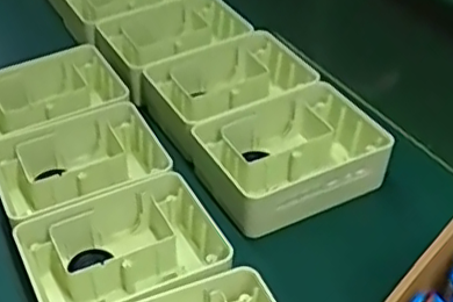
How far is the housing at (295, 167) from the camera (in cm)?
58.5
